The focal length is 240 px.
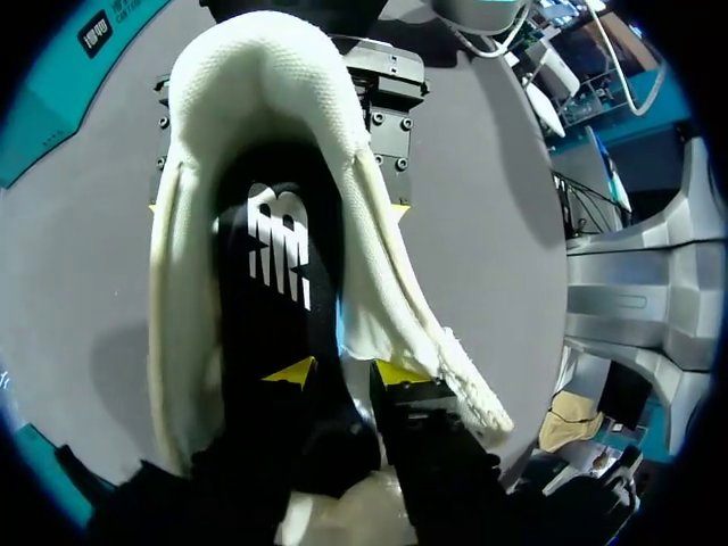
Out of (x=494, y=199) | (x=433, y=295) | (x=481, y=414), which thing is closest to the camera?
(x=481, y=414)

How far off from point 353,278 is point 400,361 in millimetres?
38

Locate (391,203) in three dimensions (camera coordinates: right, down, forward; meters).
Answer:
(0.015, -0.030, 0.099)

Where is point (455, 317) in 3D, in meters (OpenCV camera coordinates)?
(0.080, 0.037, 0.181)

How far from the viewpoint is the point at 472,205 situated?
0.19 metres

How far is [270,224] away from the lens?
3.92 inches

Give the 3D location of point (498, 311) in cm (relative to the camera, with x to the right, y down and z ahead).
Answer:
(13.4, 3.6, 19.6)

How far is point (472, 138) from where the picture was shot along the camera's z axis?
0.639ft

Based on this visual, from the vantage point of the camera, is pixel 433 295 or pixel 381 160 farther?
pixel 433 295

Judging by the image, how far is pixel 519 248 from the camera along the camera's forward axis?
207 millimetres

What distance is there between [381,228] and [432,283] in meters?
0.11

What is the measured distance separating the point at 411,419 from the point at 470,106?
0.946 feet

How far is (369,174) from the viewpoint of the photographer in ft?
0.23

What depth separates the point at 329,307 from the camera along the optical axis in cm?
10.9

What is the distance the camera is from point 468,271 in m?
0.18

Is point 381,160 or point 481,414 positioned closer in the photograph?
point 481,414

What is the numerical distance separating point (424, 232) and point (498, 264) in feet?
0.29

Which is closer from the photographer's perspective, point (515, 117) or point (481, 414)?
point (481, 414)

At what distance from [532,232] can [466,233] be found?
4.42 inches

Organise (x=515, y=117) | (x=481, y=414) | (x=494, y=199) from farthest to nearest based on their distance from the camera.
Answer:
(x=515, y=117)
(x=494, y=199)
(x=481, y=414)

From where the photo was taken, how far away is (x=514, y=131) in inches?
8.67

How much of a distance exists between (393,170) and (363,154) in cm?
3.6

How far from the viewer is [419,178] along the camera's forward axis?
174mm
